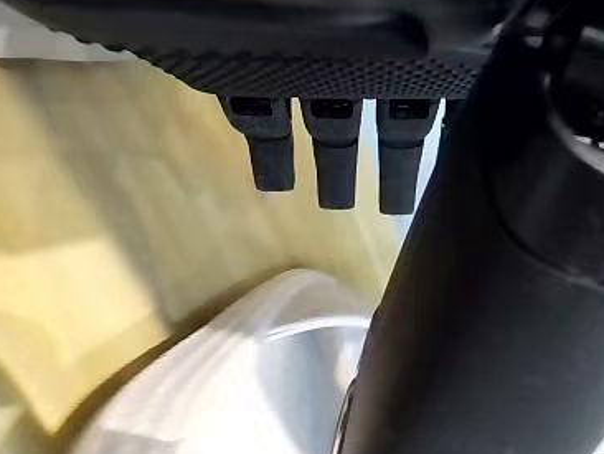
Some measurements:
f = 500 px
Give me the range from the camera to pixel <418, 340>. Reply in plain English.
That's 67 millimetres.
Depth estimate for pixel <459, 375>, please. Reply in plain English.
About 64 millimetres.
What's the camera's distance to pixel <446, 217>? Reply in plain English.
It's 59 millimetres away.
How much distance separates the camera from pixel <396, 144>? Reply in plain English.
The depth is 156 millimetres.
